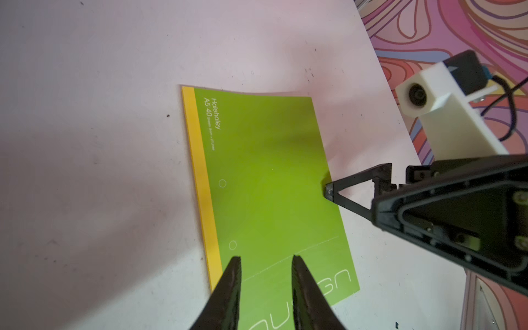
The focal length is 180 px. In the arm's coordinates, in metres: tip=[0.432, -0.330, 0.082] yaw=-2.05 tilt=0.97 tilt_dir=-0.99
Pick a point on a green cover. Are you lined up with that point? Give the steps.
Green cover: pixel (275, 218)
Spot straight below the gripper: (219, 254)
Error right in the image ≈ 0.055 m
Error up in the image ≈ 0.026 m
Image right, in the arm's axes = (cos(yaw), sin(yaw)) = (cos(-2.05), sin(-2.05)) = (-0.461, -0.887)
Image up, in the arm's axes = (-sin(yaw), cos(yaw)) = (0.887, -0.461)
Move = error right * image right + error up * image up = 0.055 * (-0.461, -0.887) + 0.026 * (0.887, -0.461) = (-0.002, -0.061) m
New position = tip + move = (0.432, -0.330) + (-0.002, -0.061) = (0.430, -0.391) m
Distance to move = sqrt((-0.002)^2 + (-0.061)^2) = 0.061 m
Lined up (within 0.02 m)? 0.061 >= 0.02, so no
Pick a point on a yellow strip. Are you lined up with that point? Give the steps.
Yellow strip: pixel (187, 91)
Spot straight below the gripper: (219, 254)
Error right in the image ≈ -0.038 m
Error up in the image ≈ 0.123 m
Image right, in the arm's axes = (cos(yaw), sin(yaw)) = (cos(-2.05), sin(-2.05)) = (-0.461, -0.887)
Image up, in the arm's axes = (-sin(yaw), cos(yaw)) = (0.887, -0.461)
Move = error right * image right + error up * image up = -0.038 * (-0.461, -0.887) + 0.123 * (0.887, -0.461) = (0.127, -0.023) m
New position = tip + move = (0.432, -0.330) + (0.127, -0.023) = (0.559, -0.353) m
Distance to move = sqrt(0.127^2 + (-0.023)^2) = 0.129 m
Lined up (within 0.02 m)? 0.129 >= 0.02, so no
